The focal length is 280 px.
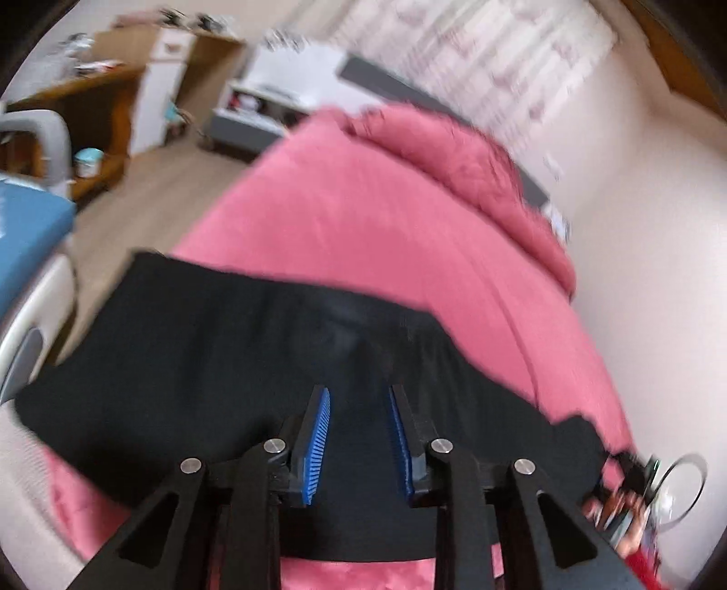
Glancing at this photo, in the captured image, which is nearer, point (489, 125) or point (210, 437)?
point (210, 437)

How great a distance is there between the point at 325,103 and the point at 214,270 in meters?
1.734

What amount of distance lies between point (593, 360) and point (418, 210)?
103.6 cm

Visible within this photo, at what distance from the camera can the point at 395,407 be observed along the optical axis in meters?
0.097

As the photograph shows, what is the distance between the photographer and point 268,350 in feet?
0.672

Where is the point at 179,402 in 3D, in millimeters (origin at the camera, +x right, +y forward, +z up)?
(-115, 147, -56)

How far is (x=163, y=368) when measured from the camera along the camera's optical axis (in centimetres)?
15.4

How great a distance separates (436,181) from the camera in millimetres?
1045

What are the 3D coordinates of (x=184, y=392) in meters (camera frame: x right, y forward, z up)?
(-0.114, 0.153, -0.050)

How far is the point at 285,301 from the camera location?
24.7cm

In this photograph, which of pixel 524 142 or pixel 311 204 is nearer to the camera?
pixel 311 204

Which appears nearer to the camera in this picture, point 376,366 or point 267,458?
point 267,458

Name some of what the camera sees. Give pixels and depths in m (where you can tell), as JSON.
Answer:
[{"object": "bunched pink duvet", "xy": [477, 150], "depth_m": 1.096}, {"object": "black pants", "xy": [218, 363], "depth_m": 0.178}, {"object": "blue-topped seat", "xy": [27, 227]}, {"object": "wall", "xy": [645, 227]}, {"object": "pink bed cover", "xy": [364, 218], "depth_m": 0.467}, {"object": "wooden floor", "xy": [150, 200], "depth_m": 0.867}]

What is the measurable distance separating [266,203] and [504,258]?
81.5 cm

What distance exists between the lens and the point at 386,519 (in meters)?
0.164

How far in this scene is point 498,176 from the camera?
1199 mm

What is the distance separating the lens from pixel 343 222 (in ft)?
1.399

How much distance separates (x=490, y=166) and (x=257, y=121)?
1291 millimetres
